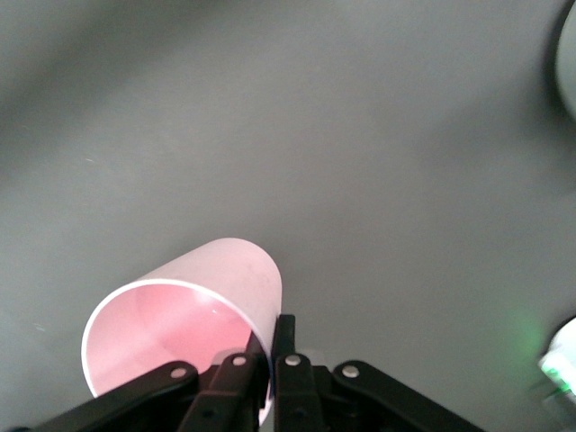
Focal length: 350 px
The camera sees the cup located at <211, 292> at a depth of 5 inches.
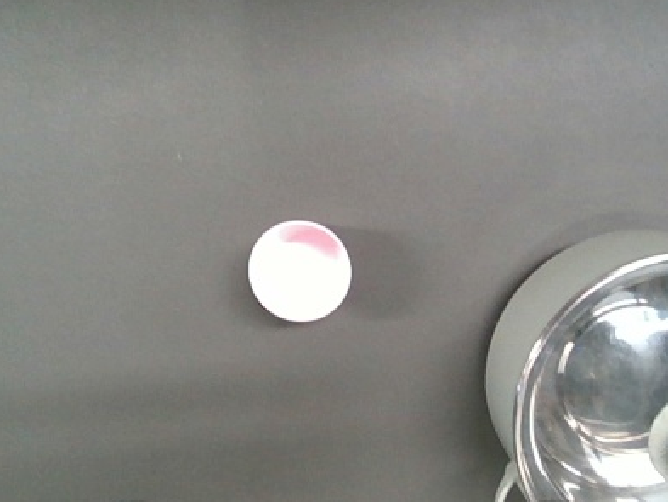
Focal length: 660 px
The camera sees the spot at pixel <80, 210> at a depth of 23 inches.
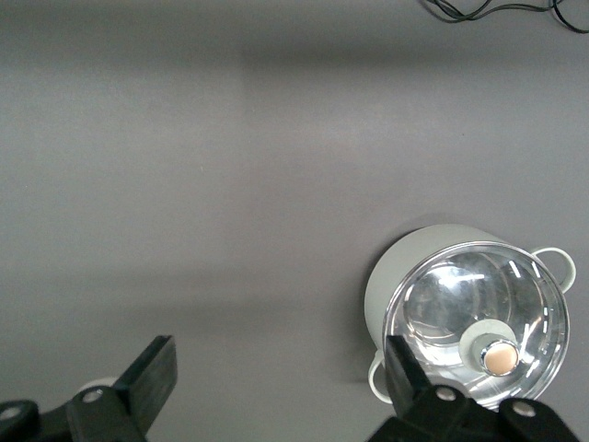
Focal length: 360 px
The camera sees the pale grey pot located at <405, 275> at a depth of 18 inches.
